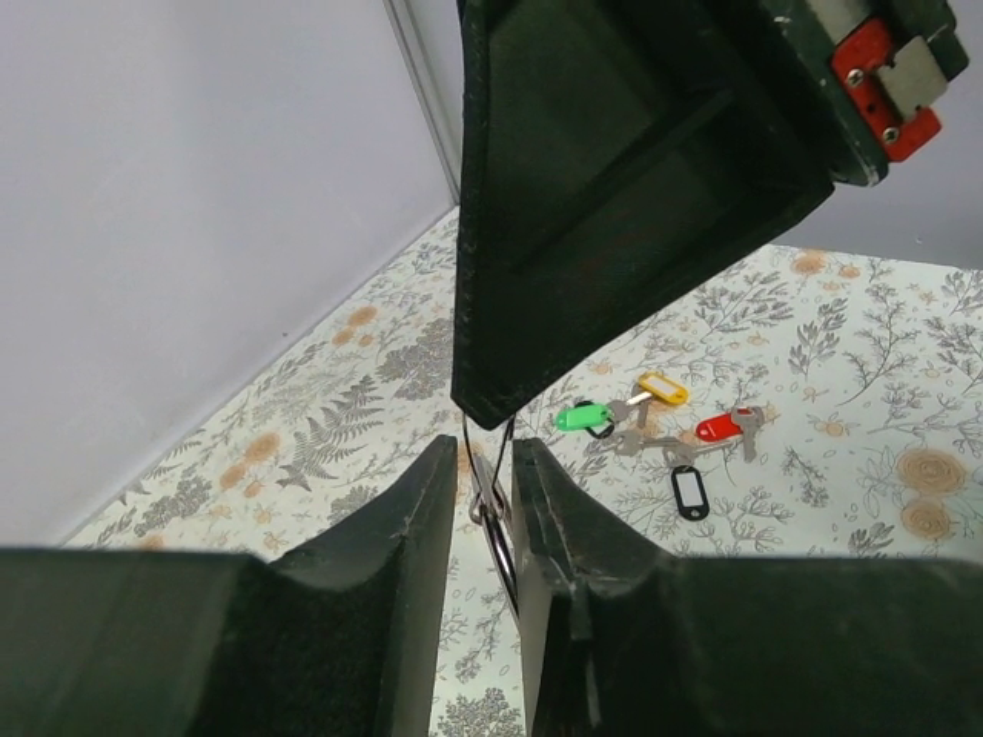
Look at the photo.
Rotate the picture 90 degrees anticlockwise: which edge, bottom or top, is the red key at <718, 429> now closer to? top
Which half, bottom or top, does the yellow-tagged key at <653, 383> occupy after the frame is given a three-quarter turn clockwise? top
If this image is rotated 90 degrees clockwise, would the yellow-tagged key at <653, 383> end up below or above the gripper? below
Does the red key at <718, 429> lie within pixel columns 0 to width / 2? no
